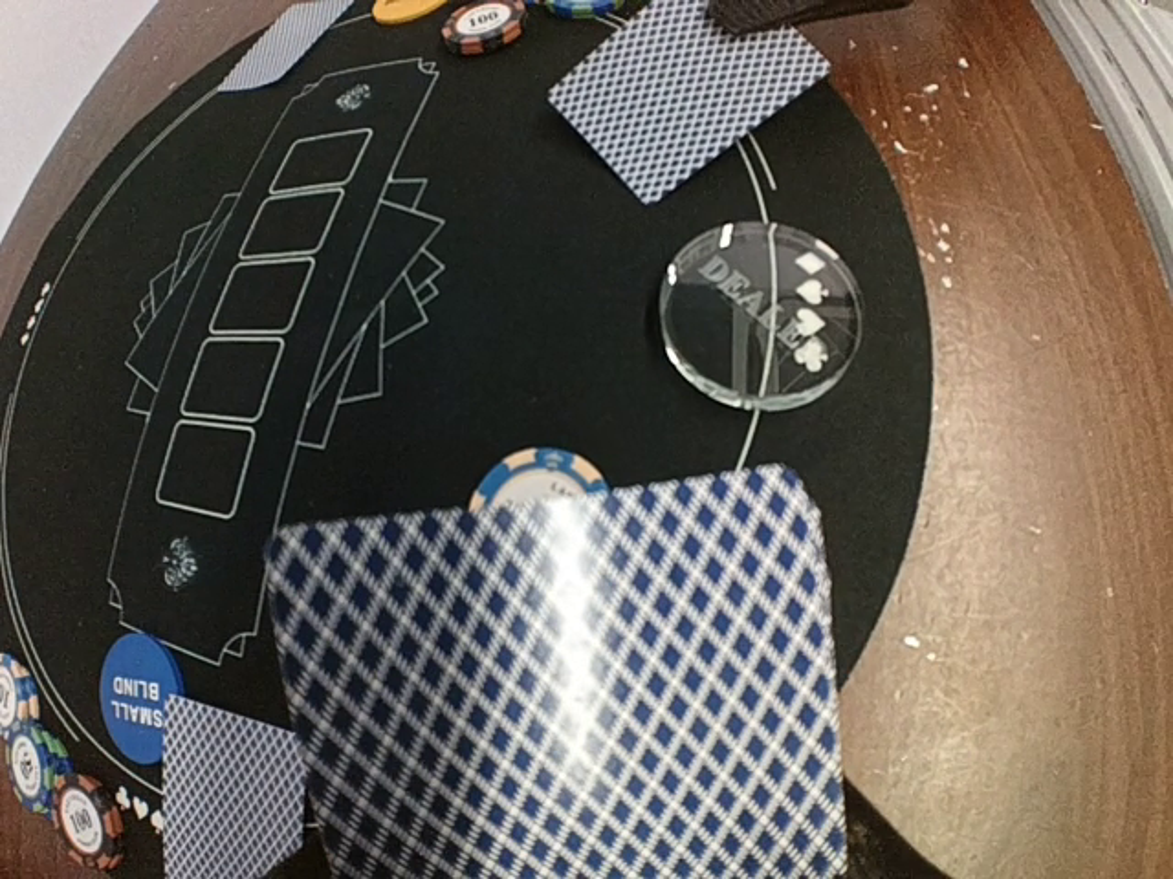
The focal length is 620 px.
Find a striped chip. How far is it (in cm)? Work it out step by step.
Pixel: (537, 480)
Endpoints: (481, 482), (595, 466)
Apparent size = √((595 - 481)² + (482 - 466)²) = 115 px
True size ≈ 3.1 cm
Distance from the camera = focal length · true size / apparent size = 620 · 3.1 / 115 = 16.7 cm
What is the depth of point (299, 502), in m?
0.182
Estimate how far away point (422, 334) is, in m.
0.194
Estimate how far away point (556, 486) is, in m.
0.161
